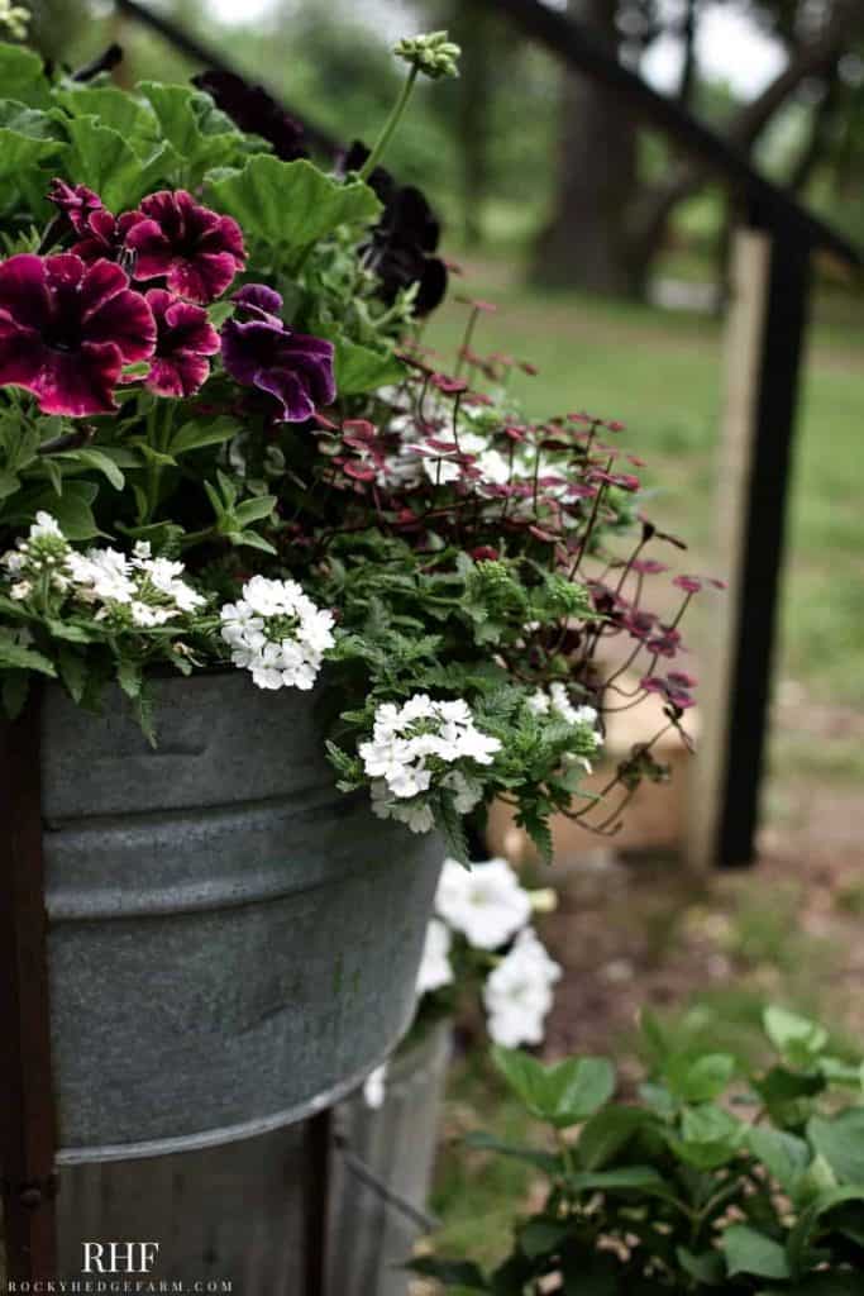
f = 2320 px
depth order the black metal post seen at x=763, y=546 vs the spot at x=383, y=842 - farther - The black metal post seen at x=763, y=546.
how much farther the spot at x=518, y=975 is than the galvanized metal bucket seen at x=216, y=920 - 2.0 feet.
depth of the green leaf seen at x=290, y=201 - 4.5 feet.
the spot at x=234, y=794 distance from viewpoint - 4.3 feet.
